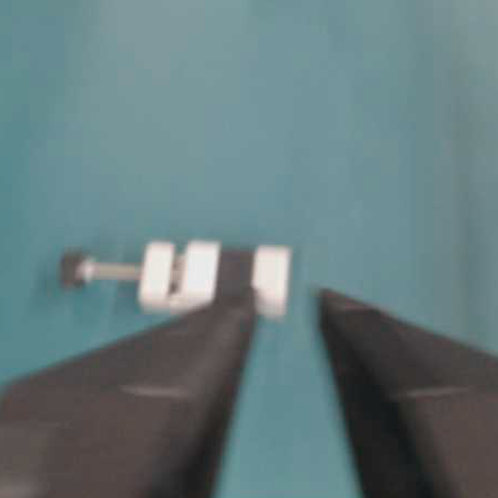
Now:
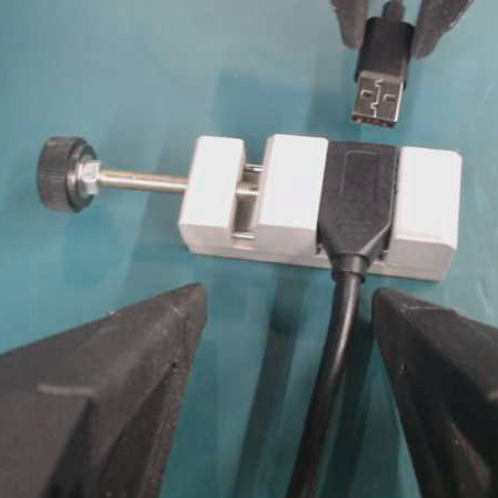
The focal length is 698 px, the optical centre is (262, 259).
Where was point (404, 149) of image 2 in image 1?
[259, 245]
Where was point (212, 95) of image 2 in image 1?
[152, 214]
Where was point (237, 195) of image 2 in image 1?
[170, 274]
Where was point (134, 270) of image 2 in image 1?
[114, 319]
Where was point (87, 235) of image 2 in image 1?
[85, 300]
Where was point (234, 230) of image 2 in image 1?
[170, 295]
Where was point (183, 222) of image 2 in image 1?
[142, 290]
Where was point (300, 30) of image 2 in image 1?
[202, 171]
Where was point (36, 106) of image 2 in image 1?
[47, 224]
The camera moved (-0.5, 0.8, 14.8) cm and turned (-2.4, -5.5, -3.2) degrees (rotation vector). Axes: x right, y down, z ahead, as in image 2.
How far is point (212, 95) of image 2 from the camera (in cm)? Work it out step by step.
In image 1: (152, 214)
Lens distortion: small
Corrected for the turn = (152, 214) rotated by (2.4, 5.5, 3.2) degrees = (223, 181)
Parallax in y = 181 - 95 = 86 px
Pixels from centre = 181 - 259 = -78 px
Depth = (focal length * move down - pixels from centre * move ahead) / parallax = (698 * 0.8 - (-78) * 14.8) / 86 = (558.4 - (-1154.4)) / 86 = 1712.8 / 86 = 19.9 cm
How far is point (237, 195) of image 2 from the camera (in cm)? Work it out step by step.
In image 1: (170, 274)
Lens distortion: small
Corrected for the turn = (170, 274) rotated by (2.4, 5.5, 3.2) degrees = (238, 241)
Parallax in y = 241 - 195 = 46 px
Pixels from centre = 241 - 259 = -18 px
Depth = (focal length * move down - pixels from centre * move ahead) / parallax = (698 * 0.8 - (-18) * 14.8) / 46 = (558.4 - (-266.4)) / 46 = 824.8 / 46 = 17.9 cm
